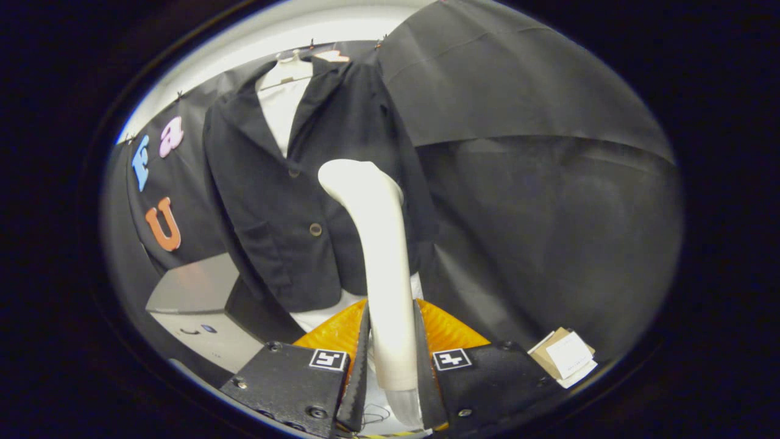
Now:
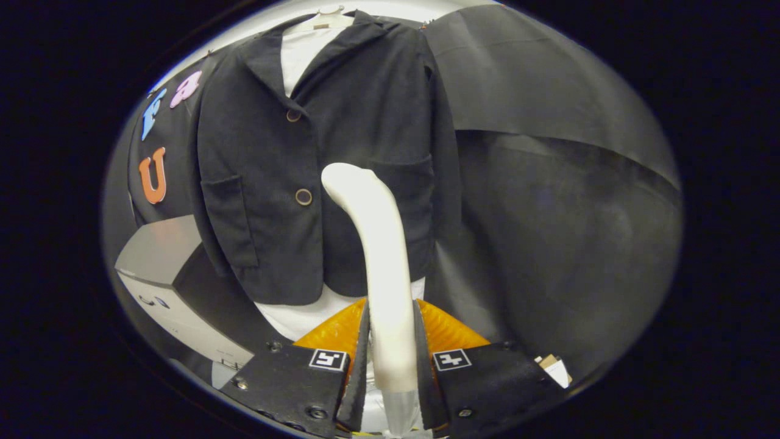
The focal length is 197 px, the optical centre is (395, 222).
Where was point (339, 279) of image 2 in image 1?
[352, 282]
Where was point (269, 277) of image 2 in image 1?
[301, 291]
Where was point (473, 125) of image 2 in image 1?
[437, 139]
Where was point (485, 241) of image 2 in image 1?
[473, 235]
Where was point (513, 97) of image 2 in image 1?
[465, 106]
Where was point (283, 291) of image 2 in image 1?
[313, 299]
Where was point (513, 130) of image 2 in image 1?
[471, 136]
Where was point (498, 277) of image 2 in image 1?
[493, 265]
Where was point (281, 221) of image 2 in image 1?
[303, 247]
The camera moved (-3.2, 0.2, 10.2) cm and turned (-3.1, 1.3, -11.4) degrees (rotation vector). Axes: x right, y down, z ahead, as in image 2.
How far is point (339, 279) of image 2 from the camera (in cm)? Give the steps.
Same point in image 1: (352, 282)
Lens distortion: too large to triangulate
Depth ≈ 27.9 cm
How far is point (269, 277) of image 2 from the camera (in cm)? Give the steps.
Same point in image 1: (301, 291)
Lens distortion: too large to triangulate
Depth ≈ 24.2 cm
